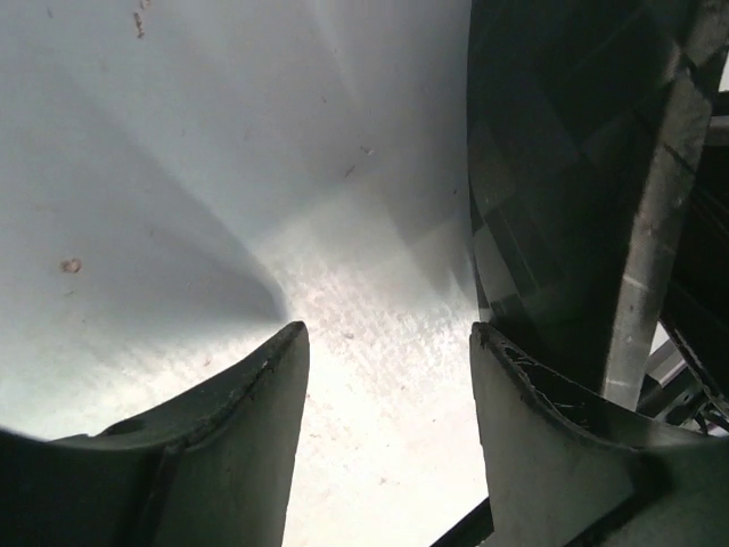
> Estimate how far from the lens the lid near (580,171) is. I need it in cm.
9.9
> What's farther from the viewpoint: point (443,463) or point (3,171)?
point (443,463)
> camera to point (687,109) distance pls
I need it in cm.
7.9
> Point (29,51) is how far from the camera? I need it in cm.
9.7
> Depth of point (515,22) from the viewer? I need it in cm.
11.2
